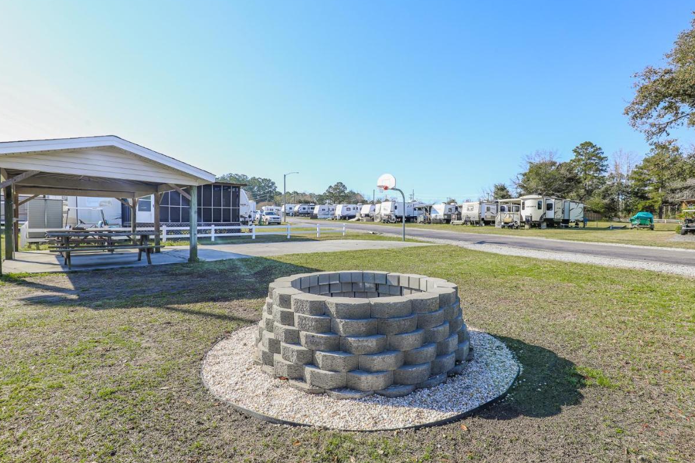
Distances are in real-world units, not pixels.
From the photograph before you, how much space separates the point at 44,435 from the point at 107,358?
1332mm

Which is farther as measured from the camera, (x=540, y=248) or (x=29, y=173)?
(x=540, y=248)

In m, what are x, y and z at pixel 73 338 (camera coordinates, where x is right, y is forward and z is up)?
(-3.20, 4.12, -1.25)

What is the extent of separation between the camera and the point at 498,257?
37.9 feet

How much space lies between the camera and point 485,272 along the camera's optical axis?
8.87m

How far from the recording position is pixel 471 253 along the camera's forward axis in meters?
12.9

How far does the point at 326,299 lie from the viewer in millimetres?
2962

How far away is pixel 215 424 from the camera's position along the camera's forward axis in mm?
2476

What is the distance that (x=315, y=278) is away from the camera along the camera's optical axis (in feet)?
13.5

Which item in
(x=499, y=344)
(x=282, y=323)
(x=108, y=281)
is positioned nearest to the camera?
(x=282, y=323)

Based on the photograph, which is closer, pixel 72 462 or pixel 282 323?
pixel 72 462

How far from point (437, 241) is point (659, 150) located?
17.3 m

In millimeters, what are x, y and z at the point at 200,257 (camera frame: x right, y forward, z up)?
(-4787, 11348, -841)

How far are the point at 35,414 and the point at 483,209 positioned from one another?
35128mm

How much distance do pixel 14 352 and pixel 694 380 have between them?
6.69 meters

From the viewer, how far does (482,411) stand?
2.62 meters

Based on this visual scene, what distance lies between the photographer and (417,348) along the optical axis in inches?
116

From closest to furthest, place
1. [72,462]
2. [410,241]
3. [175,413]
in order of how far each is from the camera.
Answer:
[72,462], [175,413], [410,241]

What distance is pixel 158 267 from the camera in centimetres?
931

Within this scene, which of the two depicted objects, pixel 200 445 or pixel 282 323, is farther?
pixel 282 323

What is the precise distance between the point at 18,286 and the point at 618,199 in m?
58.0

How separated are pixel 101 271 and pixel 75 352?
603 cm

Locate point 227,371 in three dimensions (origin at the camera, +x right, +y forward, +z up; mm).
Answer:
(-1131, 3290, -1324)
